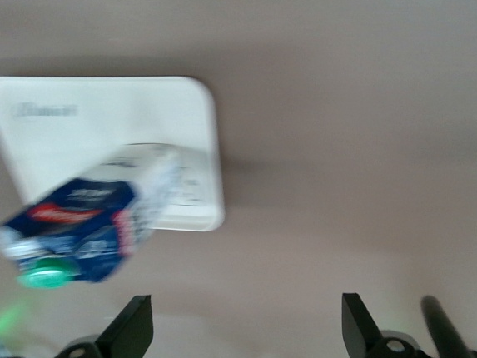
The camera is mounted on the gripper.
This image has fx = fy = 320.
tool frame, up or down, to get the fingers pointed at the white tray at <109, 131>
To aim directly at the white tray at <109, 131>, the end effector must shift, in its own frame, up.
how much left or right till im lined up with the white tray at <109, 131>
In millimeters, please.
196 millimeters to the left to line up with the white tray at <109, 131>.
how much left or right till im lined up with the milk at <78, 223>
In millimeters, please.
143 millimeters to the left to line up with the milk at <78, 223>.
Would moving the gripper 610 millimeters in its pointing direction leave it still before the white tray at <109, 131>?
no
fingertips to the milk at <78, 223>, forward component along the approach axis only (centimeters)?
10.0 centimeters from the fingertips.
